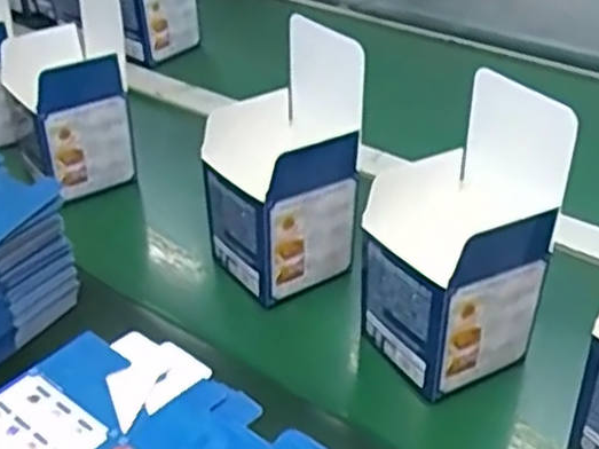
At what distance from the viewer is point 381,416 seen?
1.802 ft

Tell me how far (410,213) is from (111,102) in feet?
0.96

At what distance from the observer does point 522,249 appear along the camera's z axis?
48.0 centimetres

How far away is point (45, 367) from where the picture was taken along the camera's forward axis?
18.38 inches

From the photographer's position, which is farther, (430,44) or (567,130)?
(430,44)

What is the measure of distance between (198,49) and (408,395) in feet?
1.78

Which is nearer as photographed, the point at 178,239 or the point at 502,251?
the point at 502,251

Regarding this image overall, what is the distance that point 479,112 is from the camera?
0.51m

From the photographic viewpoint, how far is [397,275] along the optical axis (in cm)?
50.6

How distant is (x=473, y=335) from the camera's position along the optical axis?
50.5 centimetres

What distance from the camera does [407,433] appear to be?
55.0cm

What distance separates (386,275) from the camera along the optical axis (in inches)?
20.26

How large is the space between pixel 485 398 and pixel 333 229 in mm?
156

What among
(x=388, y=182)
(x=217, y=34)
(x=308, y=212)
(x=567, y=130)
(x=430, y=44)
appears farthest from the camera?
(x=217, y=34)

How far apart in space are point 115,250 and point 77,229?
0.05m

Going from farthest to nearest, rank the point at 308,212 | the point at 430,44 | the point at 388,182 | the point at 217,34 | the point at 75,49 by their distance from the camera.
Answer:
the point at 217,34 > the point at 430,44 > the point at 75,49 > the point at 308,212 > the point at 388,182

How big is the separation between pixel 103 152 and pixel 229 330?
0.644 feet

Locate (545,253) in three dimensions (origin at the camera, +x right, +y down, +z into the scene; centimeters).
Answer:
(14.9, 1.8, 49.8)

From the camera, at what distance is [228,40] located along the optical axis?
97.3cm

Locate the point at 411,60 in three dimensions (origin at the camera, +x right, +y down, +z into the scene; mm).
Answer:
(115, -168, 836)

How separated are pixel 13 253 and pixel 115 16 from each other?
0.756ft

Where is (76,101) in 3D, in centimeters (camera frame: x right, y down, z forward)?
(-18.2, -10.0, 65.8)

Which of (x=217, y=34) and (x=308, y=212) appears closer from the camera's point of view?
(x=308, y=212)
